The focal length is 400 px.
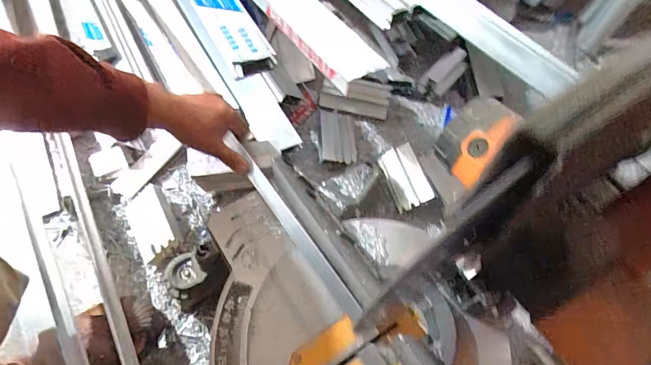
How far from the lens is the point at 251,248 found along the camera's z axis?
0.509 metres

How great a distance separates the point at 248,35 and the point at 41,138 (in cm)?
39.5

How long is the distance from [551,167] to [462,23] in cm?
97.1

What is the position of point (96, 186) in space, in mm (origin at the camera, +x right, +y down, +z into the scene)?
(-387, 7, 684)

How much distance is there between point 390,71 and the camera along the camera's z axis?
0.847m

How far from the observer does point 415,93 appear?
80.4 cm

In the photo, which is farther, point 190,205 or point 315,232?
point 190,205

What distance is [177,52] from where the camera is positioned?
0.837m

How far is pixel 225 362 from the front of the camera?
1.452 ft

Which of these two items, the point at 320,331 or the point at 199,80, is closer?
the point at 320,331

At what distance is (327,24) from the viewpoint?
32.26 inches

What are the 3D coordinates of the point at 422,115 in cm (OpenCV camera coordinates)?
(19.2, -13.3, 79.9)

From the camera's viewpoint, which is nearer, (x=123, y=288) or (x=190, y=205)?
(x=123, y=288)

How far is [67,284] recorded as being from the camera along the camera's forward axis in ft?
1.942

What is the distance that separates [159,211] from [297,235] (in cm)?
25.2

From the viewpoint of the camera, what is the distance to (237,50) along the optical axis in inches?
22.54

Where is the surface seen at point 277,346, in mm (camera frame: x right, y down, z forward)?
(-54, 185, 454)

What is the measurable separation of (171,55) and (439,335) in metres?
0.739

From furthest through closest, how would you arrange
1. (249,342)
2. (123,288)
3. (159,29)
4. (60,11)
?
(60,11) > (159,29) > (123,288) > (249,342)

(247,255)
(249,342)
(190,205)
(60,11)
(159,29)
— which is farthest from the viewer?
(60,11)

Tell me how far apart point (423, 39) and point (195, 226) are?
585 millimetres

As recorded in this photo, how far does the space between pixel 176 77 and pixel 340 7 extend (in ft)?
1.241

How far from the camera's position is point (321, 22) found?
825mm
